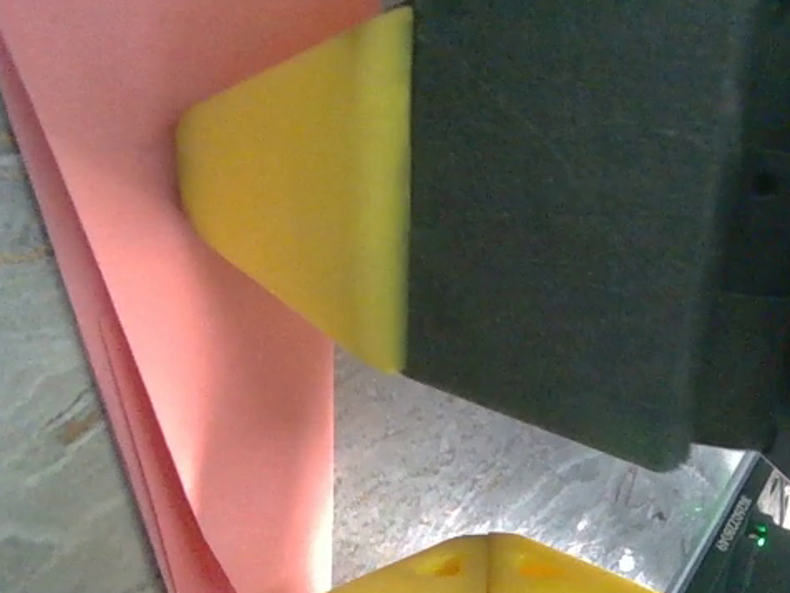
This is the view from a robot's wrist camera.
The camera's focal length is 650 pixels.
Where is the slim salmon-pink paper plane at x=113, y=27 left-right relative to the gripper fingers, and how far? Left 1.7 inches
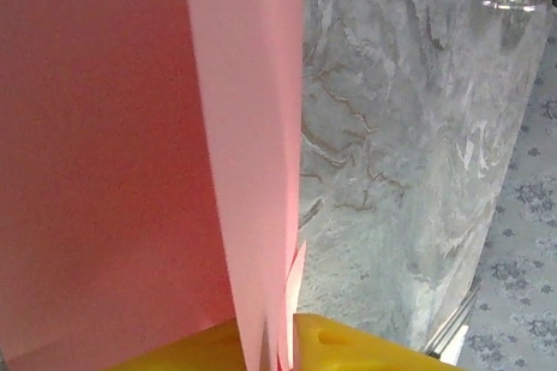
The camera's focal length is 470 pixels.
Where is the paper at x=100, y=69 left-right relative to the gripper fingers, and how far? Left 1.3 inches
